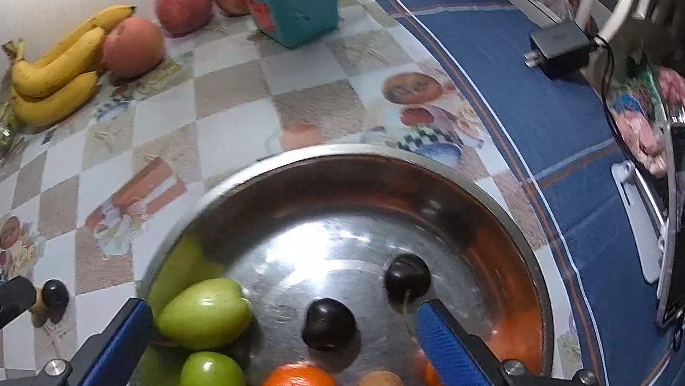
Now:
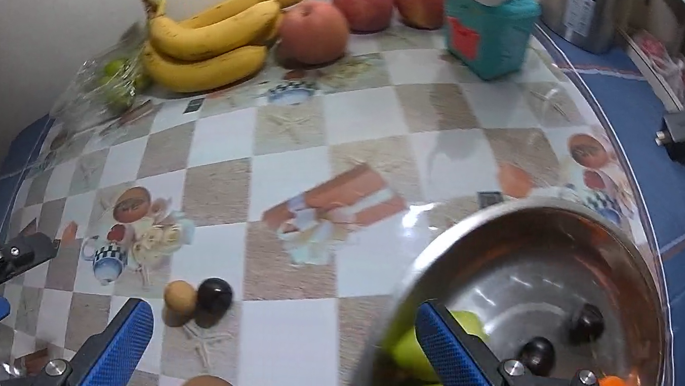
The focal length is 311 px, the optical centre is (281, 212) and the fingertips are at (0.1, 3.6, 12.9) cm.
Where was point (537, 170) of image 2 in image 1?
[334, 122]
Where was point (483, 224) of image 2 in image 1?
[229, 191]
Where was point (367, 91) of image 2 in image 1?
[171, 90]
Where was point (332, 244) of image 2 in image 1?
[130, 235]
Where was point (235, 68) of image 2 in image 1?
[72, 97]
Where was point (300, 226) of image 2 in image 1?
[108, 224]
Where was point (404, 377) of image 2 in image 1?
[175, 347]
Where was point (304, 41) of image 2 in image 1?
[121, 59]
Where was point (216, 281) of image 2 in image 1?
[53, 282]
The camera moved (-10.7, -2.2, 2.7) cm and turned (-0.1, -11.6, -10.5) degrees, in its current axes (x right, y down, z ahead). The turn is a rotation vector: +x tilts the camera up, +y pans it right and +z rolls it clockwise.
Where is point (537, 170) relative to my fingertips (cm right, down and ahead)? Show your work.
Match in image 1: (334, 122)
Lens distortion: too large to triangulate
Estimated depth ≈ 18.1 cm
Right of the camera ≈ 20.1 cm
Down from the camera ≈ -3.3 cm
From the fingertips = (right, down, depth) - fingertips = (20.1, -3.3, 18.1) - (0.1, 3.6, 12.9) = (20.0, -6.9, 5.2) cm
Would closing now pinch that exact spot? no
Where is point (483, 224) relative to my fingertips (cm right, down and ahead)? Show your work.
Match in image 1: (229, 191)
Lens distortion: too large to triangulate
Estimated depth ≈ 15.5 cm
Right of the camera ≈ 11.8 cm
Down from the camera ≈ 0.7 cm
From the fingertips = (right, down, depth) - fingertips = (11.8, 0.7, 15.5) - (0.1, 3.6, 12.9) = (11.7, -2.9, 2.6) cm
Would closing now pinch that exact spot? no
